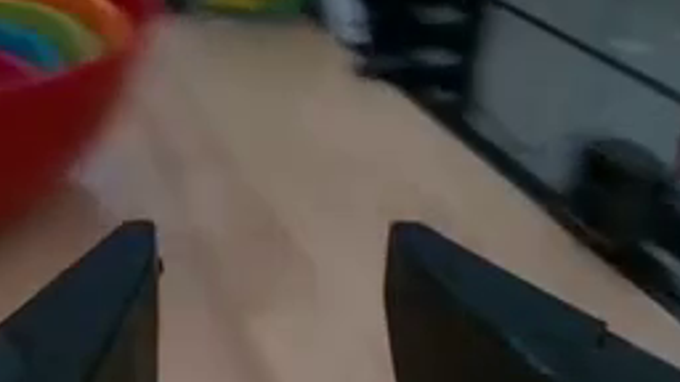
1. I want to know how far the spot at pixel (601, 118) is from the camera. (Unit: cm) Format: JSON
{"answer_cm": 229.2}
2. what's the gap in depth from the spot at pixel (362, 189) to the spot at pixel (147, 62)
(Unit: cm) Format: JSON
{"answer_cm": 14.2}
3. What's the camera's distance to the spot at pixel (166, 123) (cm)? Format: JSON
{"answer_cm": 56.4}
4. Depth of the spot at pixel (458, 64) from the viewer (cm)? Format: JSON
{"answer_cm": 88.5}
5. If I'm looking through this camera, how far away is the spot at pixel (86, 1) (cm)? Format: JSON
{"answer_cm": 47.5}
